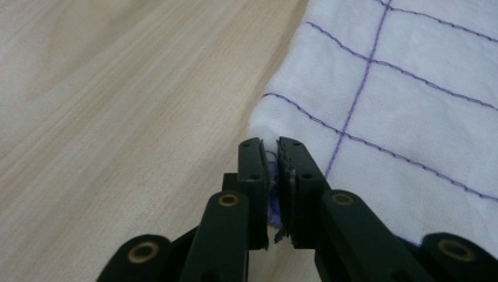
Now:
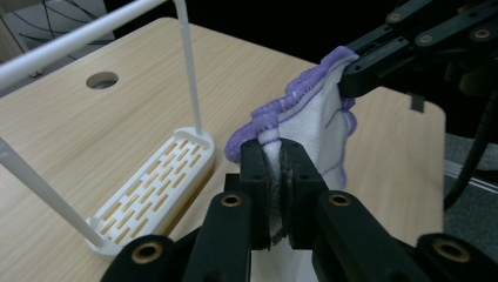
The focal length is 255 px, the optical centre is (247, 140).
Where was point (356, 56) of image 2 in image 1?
moved
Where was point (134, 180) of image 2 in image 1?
out of view
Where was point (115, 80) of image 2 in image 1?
out of view
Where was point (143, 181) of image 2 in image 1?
out of view
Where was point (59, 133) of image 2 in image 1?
out of view
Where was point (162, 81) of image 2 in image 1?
out of view
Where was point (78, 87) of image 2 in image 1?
out of view
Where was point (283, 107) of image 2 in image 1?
moved
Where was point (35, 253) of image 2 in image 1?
out of view
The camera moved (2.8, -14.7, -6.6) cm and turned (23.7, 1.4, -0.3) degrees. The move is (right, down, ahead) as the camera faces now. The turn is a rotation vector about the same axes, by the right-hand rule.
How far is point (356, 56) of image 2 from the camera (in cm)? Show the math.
Same point in image 1: it moved, so can't triangulate
Depth by eye ≈ 15.0 cm
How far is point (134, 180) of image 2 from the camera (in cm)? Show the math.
Same point in image 1: out of view, so can't triangulate
Depth by eye ≈ 27.9 cm
